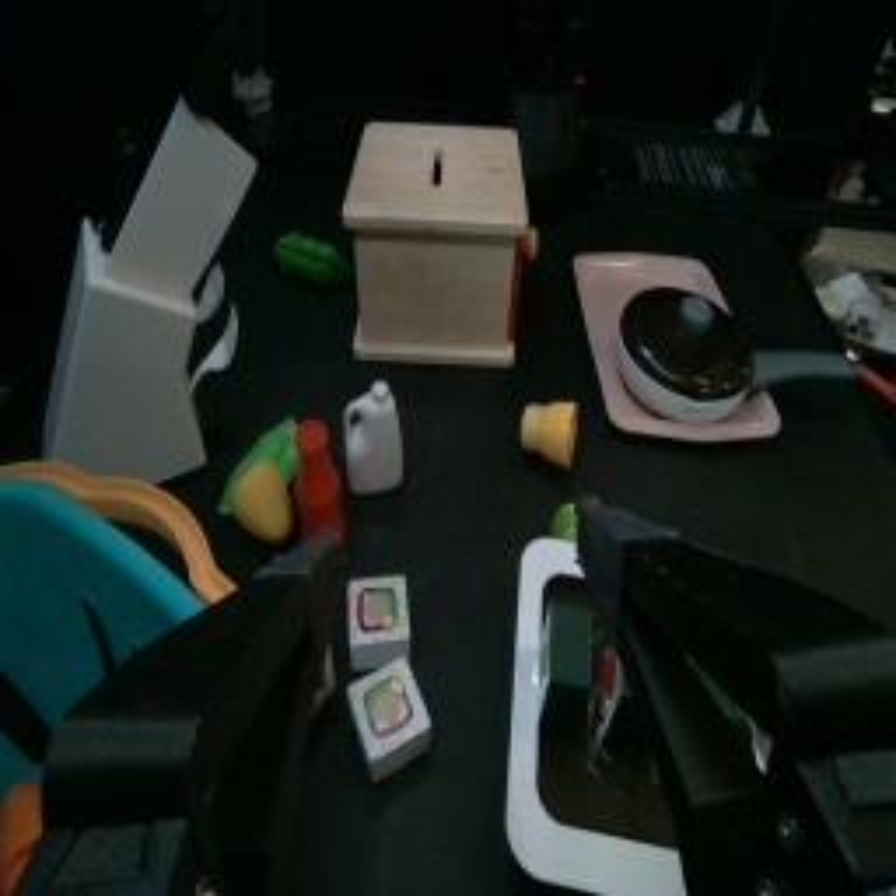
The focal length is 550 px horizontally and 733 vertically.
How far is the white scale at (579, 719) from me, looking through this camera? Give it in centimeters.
26.9 cm
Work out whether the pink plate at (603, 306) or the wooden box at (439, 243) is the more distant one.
the pink plate
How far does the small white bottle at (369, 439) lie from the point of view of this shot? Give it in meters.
0.378 m
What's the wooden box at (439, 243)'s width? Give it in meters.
0.128 m
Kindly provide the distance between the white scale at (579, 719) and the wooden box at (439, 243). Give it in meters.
0.289 m
